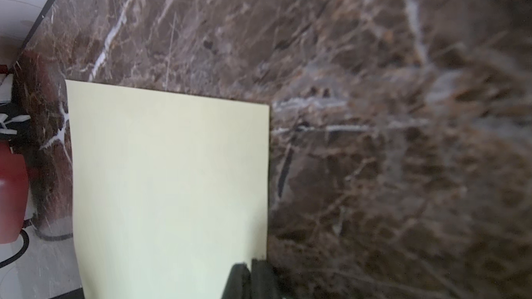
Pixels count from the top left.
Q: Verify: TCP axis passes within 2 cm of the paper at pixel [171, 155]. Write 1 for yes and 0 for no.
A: 0
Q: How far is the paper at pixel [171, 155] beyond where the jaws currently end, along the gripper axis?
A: 1.7 in
